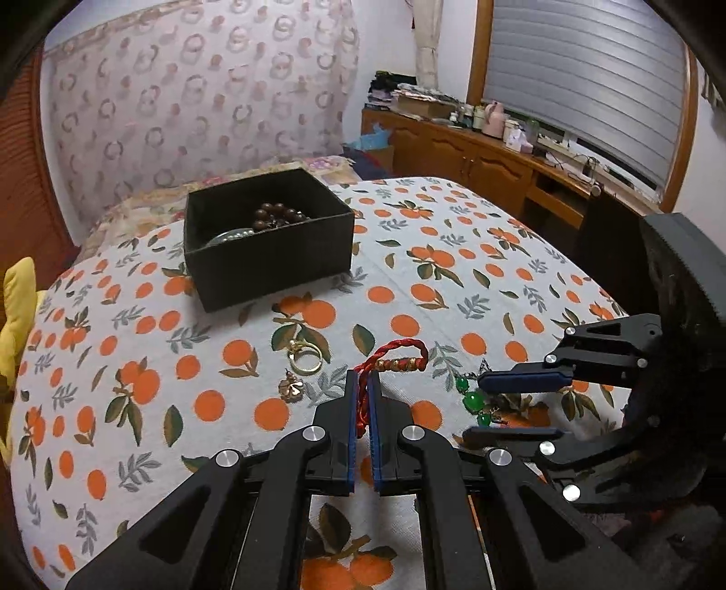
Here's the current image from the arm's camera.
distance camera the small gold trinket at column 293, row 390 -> That's 15.8 cm.
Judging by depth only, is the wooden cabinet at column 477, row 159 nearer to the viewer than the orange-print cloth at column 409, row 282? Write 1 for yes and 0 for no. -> 0
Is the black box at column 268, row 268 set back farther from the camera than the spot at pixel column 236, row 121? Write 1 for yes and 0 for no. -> 0
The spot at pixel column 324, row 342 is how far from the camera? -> 18.7 cm, roughly.
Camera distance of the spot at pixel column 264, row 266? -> That's 19.4 cm.
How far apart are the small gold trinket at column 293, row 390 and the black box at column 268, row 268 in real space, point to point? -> Around 9.3 cm, point to point.
